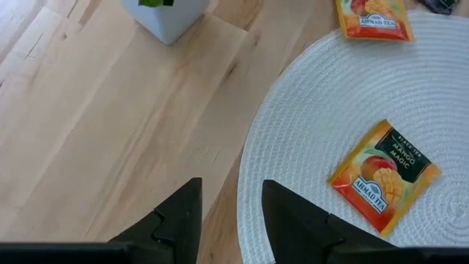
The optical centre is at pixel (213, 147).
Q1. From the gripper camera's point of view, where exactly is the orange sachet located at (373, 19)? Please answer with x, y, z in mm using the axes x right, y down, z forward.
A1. (148, -117, 238)

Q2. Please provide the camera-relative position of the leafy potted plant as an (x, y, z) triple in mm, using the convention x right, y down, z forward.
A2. (-35, -95, 189)

